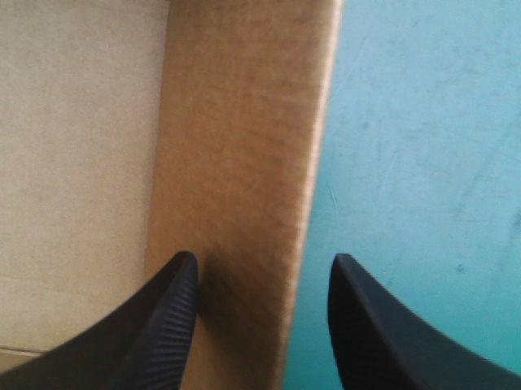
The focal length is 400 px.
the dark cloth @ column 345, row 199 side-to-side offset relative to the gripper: No dark cloth in this image
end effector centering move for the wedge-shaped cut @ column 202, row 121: No wedge-shaped cut visible
Wrist-cam up/down from the gripper's centerline toward the box @ column 245, row 123: Up
